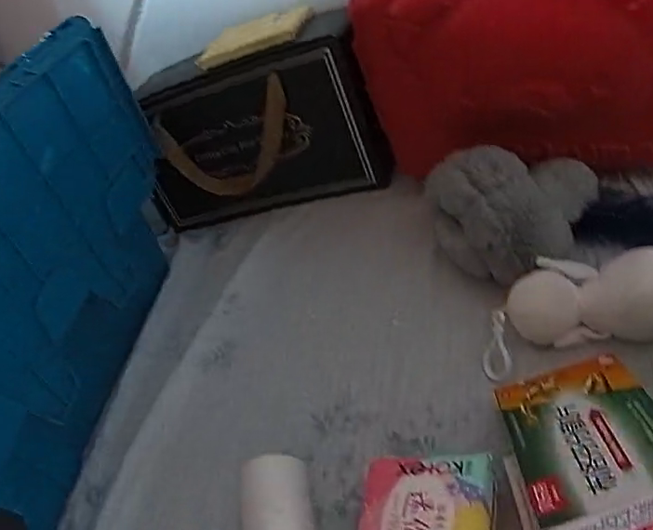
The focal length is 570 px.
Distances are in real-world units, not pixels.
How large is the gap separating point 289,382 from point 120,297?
0.183 meters

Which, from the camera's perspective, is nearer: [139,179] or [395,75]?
[395,75]

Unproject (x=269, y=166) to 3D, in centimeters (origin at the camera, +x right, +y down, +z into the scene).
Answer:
(-6.2, -10.2, 58.9)

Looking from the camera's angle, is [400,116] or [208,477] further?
[400,116]

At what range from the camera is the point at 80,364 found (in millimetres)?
458

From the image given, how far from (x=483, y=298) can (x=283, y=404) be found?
178 millimetres

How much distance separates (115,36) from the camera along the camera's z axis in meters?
0.696

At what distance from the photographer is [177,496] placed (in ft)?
1.349

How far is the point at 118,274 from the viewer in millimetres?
494

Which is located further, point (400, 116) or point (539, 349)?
point (400, 116)

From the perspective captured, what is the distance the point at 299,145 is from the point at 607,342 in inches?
14.28

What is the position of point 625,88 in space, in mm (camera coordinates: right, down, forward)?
(227, -154, 404)

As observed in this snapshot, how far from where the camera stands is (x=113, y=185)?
495 mm

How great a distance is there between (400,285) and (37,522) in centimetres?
37.7

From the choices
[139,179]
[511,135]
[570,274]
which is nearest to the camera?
[570,274]

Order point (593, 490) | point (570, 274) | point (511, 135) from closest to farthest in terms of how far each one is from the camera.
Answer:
point (593, 490), point (570, 274), point (511, 135)

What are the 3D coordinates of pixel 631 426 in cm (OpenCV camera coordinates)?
(15.6, 8.1, 25.7)

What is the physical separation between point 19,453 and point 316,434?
0.235 meters

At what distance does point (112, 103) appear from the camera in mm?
494

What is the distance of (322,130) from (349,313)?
199mm

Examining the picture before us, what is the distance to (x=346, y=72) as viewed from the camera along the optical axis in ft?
1.718

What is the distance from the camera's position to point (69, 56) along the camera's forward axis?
0.444m

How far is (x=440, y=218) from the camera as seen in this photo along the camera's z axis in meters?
0.468
